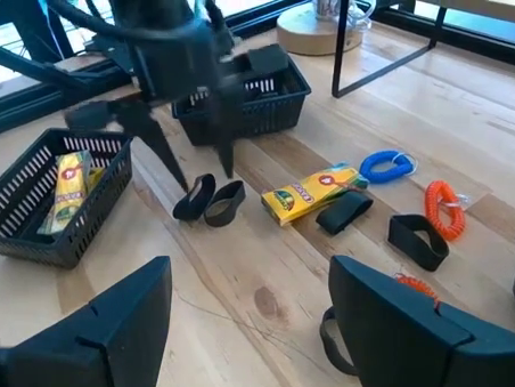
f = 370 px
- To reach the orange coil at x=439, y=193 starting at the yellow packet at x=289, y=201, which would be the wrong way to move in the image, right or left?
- Left.
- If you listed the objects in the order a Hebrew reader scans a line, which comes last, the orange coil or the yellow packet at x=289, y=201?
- The yellow packet.
